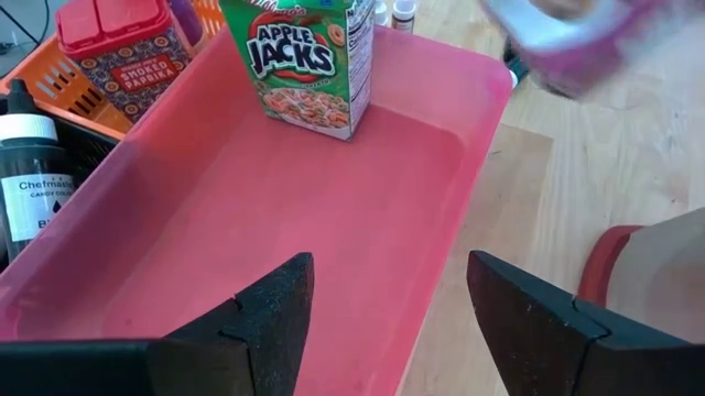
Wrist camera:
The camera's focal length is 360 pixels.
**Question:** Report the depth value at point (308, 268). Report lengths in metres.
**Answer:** Approx. 0.096 metres.

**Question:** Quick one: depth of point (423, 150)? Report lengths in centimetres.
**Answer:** Approx. 26.4 centimetres.

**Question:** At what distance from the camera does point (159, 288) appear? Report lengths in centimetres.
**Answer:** Approx. 22.6 centimetres.

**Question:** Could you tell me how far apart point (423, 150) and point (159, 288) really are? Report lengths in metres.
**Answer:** Approx. 0.202 metres.

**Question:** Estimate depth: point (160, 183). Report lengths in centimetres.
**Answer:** Approx. 22.9 centimetres.

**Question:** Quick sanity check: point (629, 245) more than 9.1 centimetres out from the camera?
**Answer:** Yep.

